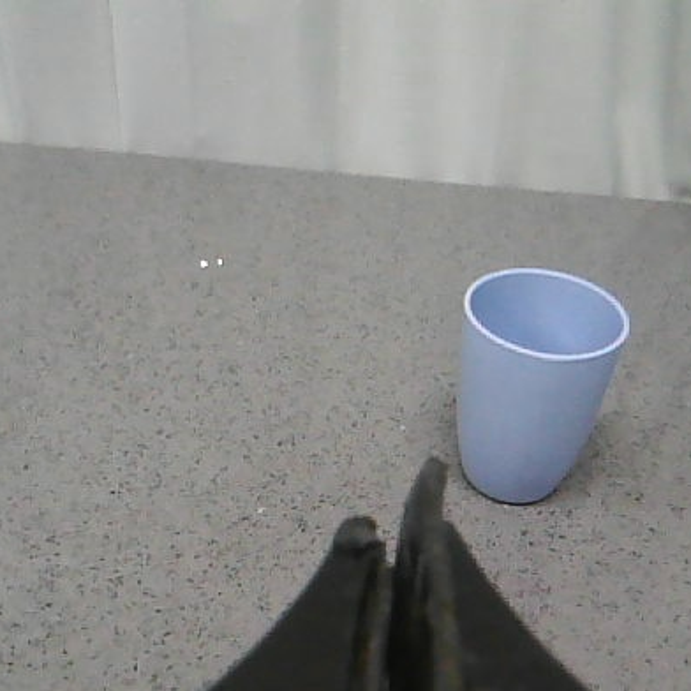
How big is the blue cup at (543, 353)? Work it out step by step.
Actual size ≈ 11.9 cm
Opposite edges: (533, 501), (549, 270)
Size in pixels = √((549 - 533)² + (501 - 270)²) = 232 px
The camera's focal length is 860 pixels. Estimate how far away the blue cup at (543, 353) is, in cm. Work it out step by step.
Distance from the camera = focal length · actual size / size in pixels = 860 · 11.9 / 232 = 44.1 cm
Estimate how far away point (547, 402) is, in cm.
39.6
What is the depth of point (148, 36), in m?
0.699
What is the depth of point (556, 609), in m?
0.400
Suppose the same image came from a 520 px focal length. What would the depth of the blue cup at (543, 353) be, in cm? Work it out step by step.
Distance from the camera = focal length · actual size / size in pixels = 520 · 11.9 / 232 = 26.7 cm
